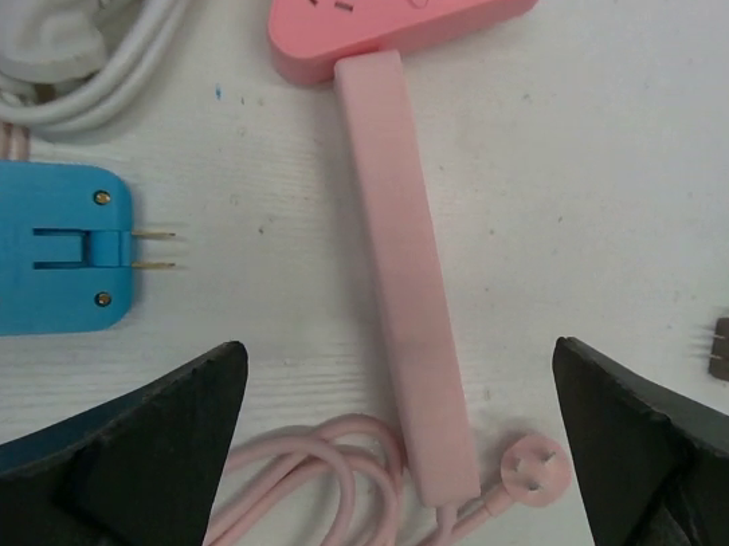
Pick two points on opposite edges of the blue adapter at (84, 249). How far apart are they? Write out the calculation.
Actual span: about 6.3 cm
Endpoints: (84, 165), (84, 330)
Apparent span = 330 - 165 = 165 px
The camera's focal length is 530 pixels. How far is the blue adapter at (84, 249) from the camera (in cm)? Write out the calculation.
Distance from the camera = focal length * actual span / apparent span = 530 * 6.3 / 165 = 20.2 cm
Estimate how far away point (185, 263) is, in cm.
22.7
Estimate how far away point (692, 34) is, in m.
0.330
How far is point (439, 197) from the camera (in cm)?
26.9
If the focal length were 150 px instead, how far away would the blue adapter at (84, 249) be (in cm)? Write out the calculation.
Distance from the camera = focal length * actual span / apparent span = 150 * 6.3 / 165 = 5.7 cm
